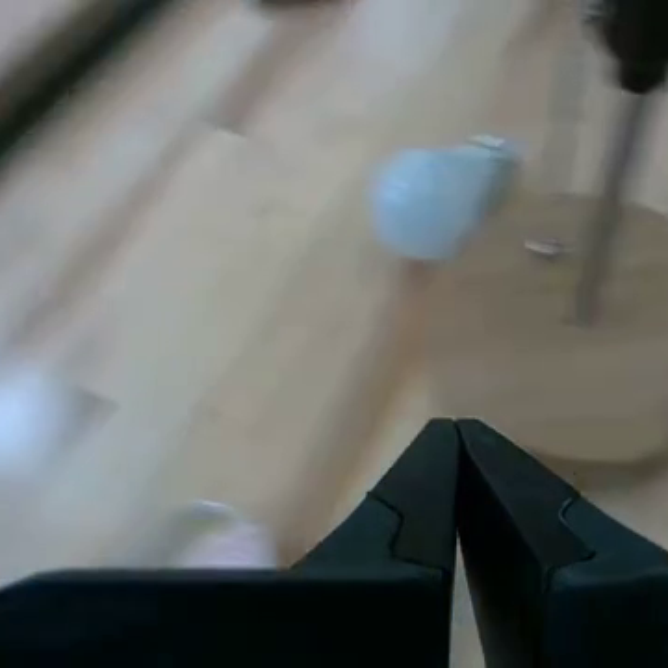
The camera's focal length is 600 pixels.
which direction does the lightbulb need to be dragged to reach the disc, right or left?

right

Considering the gripper fingers open to 3.1 inches, is the lightbulb too wide to fit between them?

no

On the screen, to get to the lightbulb, which vertical direction does the disc need to take?

up

